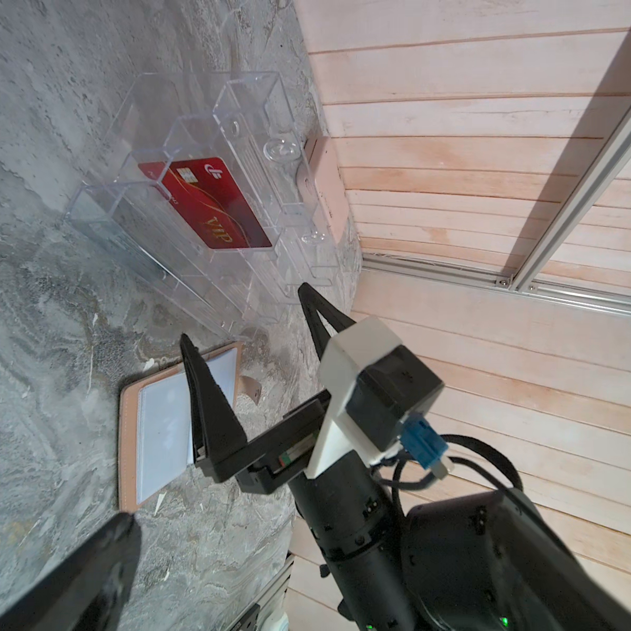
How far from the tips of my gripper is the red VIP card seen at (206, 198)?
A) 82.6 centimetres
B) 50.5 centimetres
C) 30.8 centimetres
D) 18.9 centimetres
D
